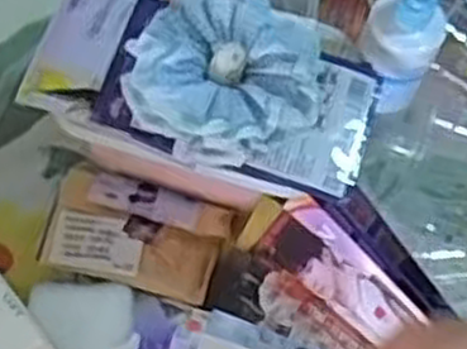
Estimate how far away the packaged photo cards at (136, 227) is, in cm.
86.6
